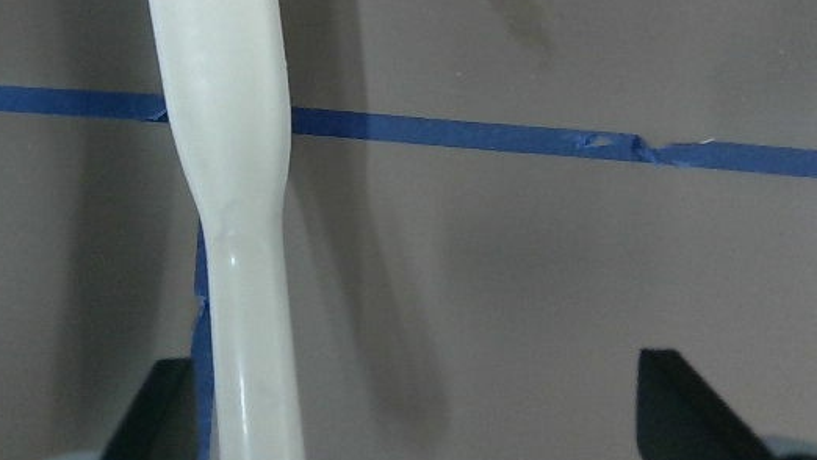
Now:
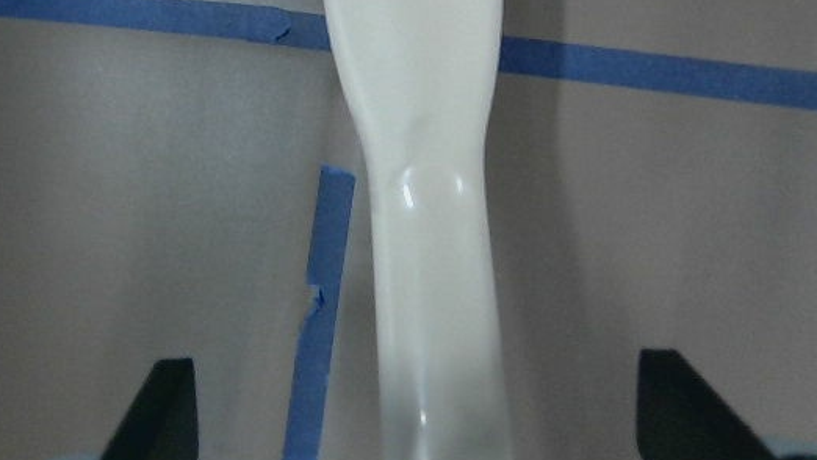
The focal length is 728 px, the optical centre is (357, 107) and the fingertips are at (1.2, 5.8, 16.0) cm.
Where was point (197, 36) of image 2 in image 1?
[100, 119]
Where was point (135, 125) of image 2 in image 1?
[59, 188]
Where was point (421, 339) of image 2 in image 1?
[241, 362]
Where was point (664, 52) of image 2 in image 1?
[439, 117]
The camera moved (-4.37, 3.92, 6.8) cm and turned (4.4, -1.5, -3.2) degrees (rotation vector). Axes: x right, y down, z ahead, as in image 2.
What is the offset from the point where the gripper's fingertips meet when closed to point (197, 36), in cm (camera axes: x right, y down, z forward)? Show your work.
Same point in image 1: (100, 119)
Lens distortion: small
With the camera's turn undone = (100, 119) rotated by (-4.4, 1.5, 3.2) degrees = (119, 161)
Disparity in y = 161 - 36 = 125 px
Pixels from centre = 161 - 107 = 54 px
Depth = (focal length * move down - pixels from centre * move ahead) / disparity = (728 * 3.92 - 54 * 6.8) / 125 = (2853.76 - 367.2) / 125 = 2486.56 / 125 = 19.9 cm
Right of the camera = (x - centre x) * depth / focal length = (197 - 357) * 19.9 / 728 = -4.4 cm
Down from the camera = (y - centre y) * depth / focal length = (36 - 107) * 19.9 / 728 = -1.9 cm
From the fingertips = (right, down, depth) - fingertips = (-4.4, -1.9, 19.9) - (1.2, 5.8, 16.0) = (-5.6, -7.7, 3.9) cm
Would the fingertips close on that exact spot? no
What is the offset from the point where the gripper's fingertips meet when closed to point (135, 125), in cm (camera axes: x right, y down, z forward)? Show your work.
Same point in image 1: (59, 188)
Lens distortion: small
With the camera's turn undone = (59, 188) rotated by (-4.4, 1.5, 3.2) degrees = (72, 228)
Disparity in y = 228 - 125 = 103 px
Pixels from centre = 228 - 107 = 121 px
Depth = (focal length * move down - pixels from centre * move ahead) / disparity = (728 * 3.92 - 121 * 6.8) / 103 = (2853.76 - 822.8) / 103 = 2030.96 / 103 = 19.7 cm
Right of the camera = (x - centre x) * depth / focal length = (135 - 357) * 19.7 / 728 = -6.0 cm
Down from the camera = (y - centre y) * depth / focal length = (125 - 107) * 19.7 / 728 = 0.5 cm
From the fingertips = (right, down, depth) - fingertips = (-6.0, 0.5, 19.7) - (1.2, 5.8, 16.0) = (-7.2, -5.3, 3.7) cm
Would the fingertips close on that exact spot? no
